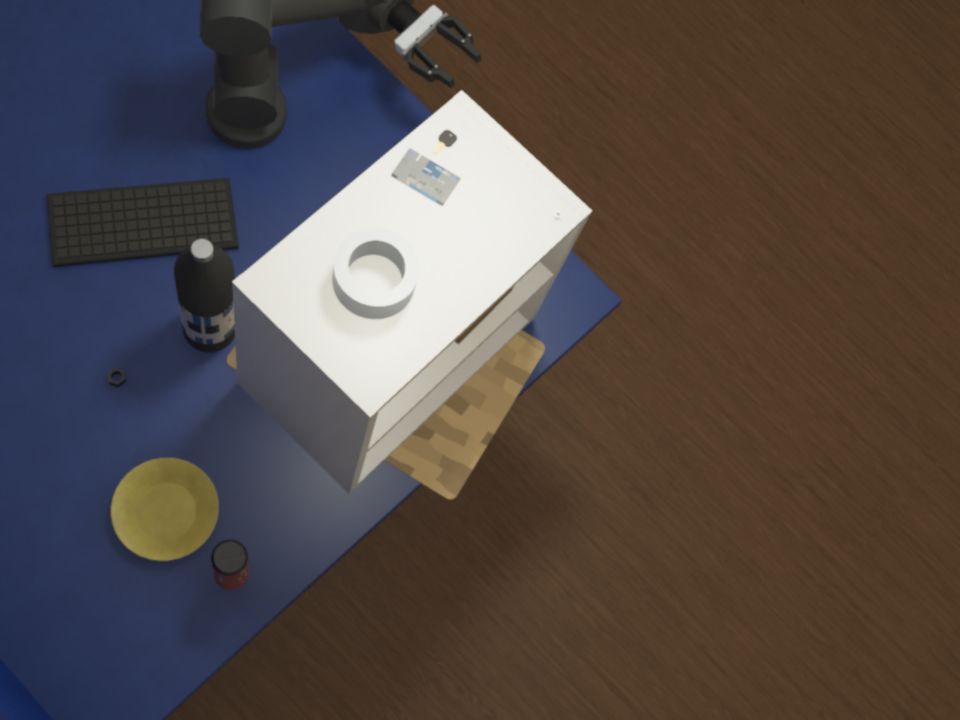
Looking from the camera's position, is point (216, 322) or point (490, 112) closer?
point (216, 322)

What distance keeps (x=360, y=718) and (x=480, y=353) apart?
96.4 cm

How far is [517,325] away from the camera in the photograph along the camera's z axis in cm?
218.8

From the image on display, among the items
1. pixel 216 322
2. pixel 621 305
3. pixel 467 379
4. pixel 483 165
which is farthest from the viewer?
pixel 621 305

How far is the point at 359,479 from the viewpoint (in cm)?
205.3

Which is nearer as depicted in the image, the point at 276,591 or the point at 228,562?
the point at 228,562

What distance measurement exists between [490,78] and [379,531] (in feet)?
3.959

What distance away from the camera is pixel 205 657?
1940 millimetres

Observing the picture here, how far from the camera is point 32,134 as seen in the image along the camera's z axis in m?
2.183

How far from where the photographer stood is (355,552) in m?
2.810

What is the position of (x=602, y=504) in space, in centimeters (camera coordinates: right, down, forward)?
(28.0, 33.0, 293.8)

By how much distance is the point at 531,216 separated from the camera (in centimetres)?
180.9

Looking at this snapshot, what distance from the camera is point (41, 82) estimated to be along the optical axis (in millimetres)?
2218

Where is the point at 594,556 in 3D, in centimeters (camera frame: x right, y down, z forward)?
(25.8, 44.2, 289.3)

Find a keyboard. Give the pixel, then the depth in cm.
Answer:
(140, 221), 214.3 cm

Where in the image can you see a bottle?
[205,296]

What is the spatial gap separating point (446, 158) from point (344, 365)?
0.345 metres

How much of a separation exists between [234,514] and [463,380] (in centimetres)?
43.1

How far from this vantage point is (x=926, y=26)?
3.558m
